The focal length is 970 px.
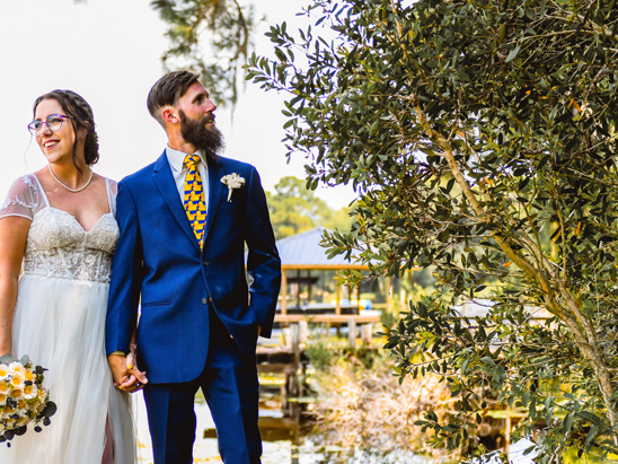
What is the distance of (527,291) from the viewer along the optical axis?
370cm

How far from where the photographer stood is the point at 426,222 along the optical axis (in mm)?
3583

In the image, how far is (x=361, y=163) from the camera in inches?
135

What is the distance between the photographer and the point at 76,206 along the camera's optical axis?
12.7ft

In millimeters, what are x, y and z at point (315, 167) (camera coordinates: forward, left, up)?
(3741, -19, 242)

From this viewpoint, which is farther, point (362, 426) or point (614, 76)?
point (362, 426)

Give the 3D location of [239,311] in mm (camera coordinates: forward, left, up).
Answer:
(3777, 270, -308)

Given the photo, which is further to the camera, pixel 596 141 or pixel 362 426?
pixel 362 426

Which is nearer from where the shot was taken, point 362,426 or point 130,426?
point 130,426

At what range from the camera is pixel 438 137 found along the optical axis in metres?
3.54

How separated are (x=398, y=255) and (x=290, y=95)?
746 mm

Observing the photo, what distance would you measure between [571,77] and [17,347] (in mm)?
2270

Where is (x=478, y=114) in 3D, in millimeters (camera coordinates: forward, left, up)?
(3672, -606, 421)

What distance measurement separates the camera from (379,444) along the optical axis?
17550 mm

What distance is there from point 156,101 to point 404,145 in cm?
101

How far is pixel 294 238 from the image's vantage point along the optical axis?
3031 centimetres

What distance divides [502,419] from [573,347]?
1376cm

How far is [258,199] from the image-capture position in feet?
13.0

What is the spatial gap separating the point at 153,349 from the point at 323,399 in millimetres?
16984

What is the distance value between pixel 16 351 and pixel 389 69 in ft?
5.88

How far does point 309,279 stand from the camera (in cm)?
3402
